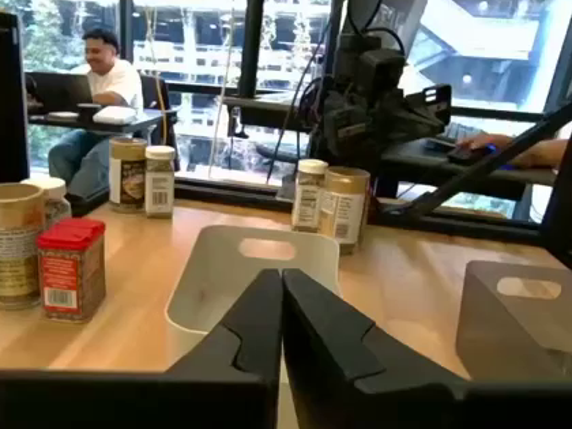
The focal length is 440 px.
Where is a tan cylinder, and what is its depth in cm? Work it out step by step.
Pixel: (10, 202)
Endpoints: (10, 184), (10, 308)
Apparent span = 308 - 184 = 124 px
Real span ≈ 11.8 cm
Depth = focal length * real span / apparent span = 440 * 11.8 / 124 = 41.9 cm
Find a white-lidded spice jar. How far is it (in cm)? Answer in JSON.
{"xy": [312, 166], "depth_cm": 63.9}
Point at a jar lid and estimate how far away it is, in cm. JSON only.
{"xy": [161, 153], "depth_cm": 66.7}
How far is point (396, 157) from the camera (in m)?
1.016
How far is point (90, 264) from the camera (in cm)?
41.2
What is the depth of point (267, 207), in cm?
76.6
